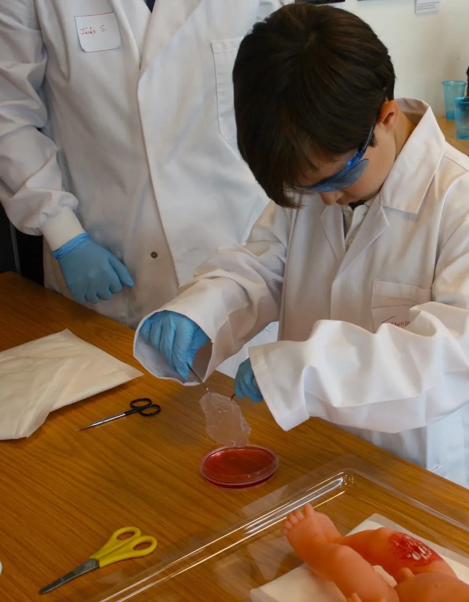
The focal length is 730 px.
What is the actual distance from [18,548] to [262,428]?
0.37m

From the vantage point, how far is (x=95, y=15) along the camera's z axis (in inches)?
57.7

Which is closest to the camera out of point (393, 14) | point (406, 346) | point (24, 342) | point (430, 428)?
point (406, 346)

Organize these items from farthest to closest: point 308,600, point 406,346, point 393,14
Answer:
point 393,14, point 406,346, point 308,600

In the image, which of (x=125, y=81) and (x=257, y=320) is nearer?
(x=257, y=320)

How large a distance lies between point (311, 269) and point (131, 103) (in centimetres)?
56

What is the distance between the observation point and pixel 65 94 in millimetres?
1533

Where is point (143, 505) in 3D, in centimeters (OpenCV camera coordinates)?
(-11, 26, 92)

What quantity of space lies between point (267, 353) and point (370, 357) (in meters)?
0.13

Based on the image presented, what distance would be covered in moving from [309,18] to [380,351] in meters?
0.41

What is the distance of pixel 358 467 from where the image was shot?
944 millimetres

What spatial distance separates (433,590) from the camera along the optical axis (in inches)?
26.5

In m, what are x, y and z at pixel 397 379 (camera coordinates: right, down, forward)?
(0.19, 0.09, 0.86)

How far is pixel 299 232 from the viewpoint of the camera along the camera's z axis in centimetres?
122

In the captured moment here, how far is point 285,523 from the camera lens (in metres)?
0.83

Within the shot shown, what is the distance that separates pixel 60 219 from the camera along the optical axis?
5.04 feet

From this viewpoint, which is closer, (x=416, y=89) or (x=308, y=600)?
(x=308, y=600)

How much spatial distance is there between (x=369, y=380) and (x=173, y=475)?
303mm

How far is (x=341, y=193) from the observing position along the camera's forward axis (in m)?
1.00

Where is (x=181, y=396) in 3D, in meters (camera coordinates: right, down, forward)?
(-0.09, 0.15, 1.17)

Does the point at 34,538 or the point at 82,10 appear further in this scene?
the point at 82,10

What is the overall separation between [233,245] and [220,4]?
0.53 meters

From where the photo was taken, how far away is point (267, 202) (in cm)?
164
